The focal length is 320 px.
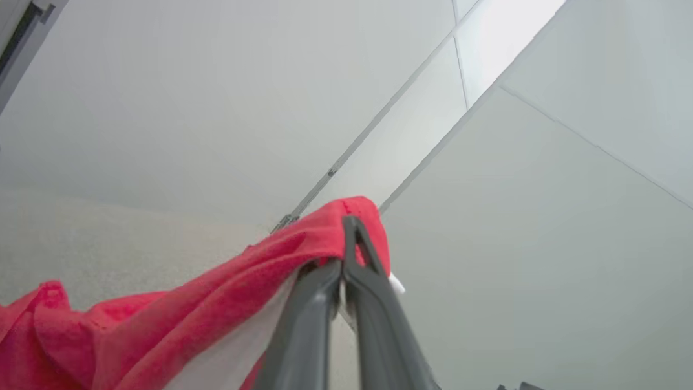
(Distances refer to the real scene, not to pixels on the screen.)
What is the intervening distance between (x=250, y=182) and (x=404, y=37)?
0.708 m

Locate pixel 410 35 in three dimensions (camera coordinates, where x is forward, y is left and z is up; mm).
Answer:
(1086, -219, 545)

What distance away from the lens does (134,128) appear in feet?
2.272

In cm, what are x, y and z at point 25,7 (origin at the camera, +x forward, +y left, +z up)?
(46.2, 49.2, 28.8)

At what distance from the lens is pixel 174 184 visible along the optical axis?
2.817ft

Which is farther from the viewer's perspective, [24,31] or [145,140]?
[145,140]

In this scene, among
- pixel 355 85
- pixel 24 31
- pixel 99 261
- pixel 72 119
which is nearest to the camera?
pixel 99 261

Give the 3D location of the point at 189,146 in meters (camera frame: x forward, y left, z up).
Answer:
(0.816, 0.402, 0.124)

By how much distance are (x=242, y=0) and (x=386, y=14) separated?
18.23 inches

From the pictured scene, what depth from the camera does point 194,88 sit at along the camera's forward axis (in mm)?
725

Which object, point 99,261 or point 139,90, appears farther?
point 139,90

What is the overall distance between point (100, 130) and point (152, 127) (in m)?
0.099

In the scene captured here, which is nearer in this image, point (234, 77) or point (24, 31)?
point (24, 31)

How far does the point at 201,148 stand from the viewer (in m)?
0.845

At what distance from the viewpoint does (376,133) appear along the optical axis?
1349 millimetres

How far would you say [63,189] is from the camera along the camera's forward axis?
2.206 ft

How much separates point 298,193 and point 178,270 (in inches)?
33.14

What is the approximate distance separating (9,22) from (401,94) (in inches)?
43.43

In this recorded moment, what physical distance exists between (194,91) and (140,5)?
200 millimetres

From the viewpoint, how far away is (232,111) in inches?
32.73

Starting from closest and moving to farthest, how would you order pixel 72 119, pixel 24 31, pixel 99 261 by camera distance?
pixel 99 261, pixel 24 31, pixel 72 119

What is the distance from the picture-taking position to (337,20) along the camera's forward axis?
0.859 metres

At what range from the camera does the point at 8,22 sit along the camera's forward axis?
0.460m
